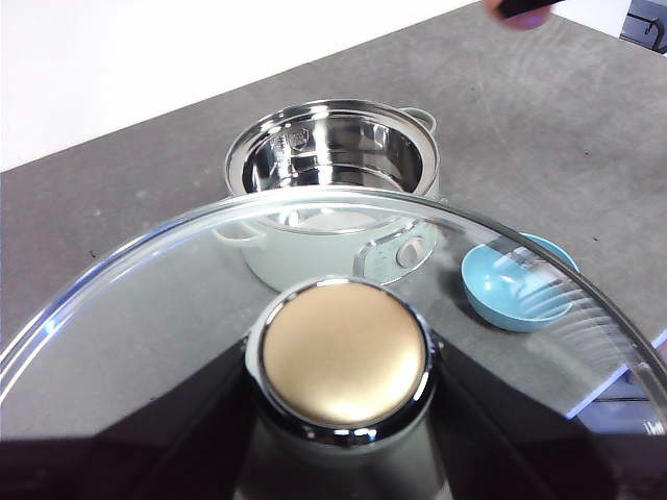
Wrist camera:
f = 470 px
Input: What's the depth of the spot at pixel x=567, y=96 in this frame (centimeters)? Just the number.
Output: 81.2
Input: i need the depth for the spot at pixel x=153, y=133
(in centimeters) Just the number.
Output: 82.2
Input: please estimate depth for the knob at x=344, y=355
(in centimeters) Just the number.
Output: 9.7
